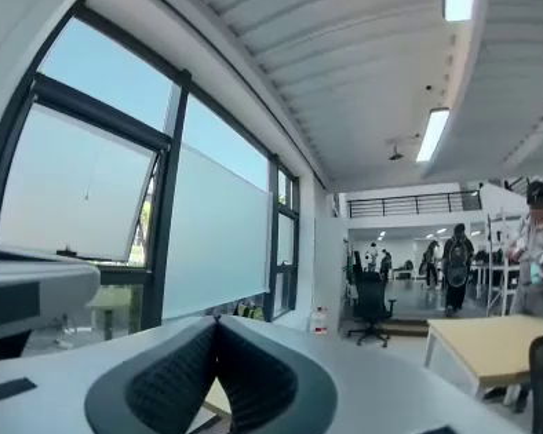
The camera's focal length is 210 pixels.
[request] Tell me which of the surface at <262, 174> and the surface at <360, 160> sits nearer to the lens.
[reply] Weighing the surface at <262, 174> against the surface at <360, 160> for camera distance, the nearer is the surface at <262, 174>.
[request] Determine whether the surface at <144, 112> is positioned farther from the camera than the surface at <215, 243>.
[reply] no
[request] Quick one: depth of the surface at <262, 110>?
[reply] The z-distance from the camera to the surface at <262, 110> is 1.94 m.
